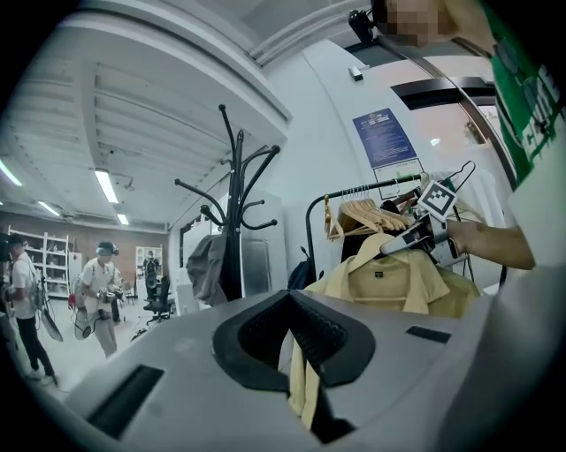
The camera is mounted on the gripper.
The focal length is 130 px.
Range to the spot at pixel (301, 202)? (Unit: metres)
1.02
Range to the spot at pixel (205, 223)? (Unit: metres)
1.01
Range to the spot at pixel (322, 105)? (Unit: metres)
0.98
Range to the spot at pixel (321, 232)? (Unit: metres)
0.91
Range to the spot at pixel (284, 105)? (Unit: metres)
1.05
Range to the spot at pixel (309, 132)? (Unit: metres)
1.04
